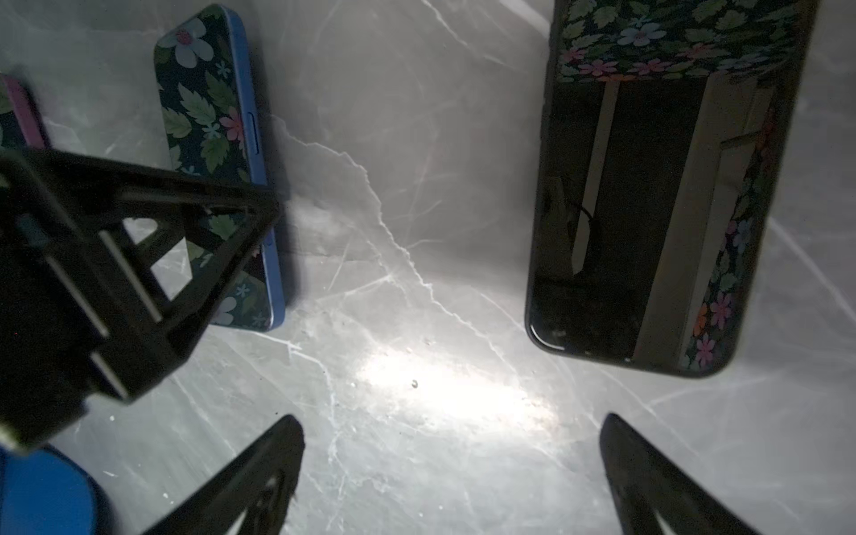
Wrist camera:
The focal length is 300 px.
Ignoring sideways offset, the phone at pixel [203, 75] is ahead of the fingertips along the gripper's axis by 10.2 centimeters.
The side-to-side move that centers the gripper on the phone at pixel [203, 75] is 11.3 centimeters left.
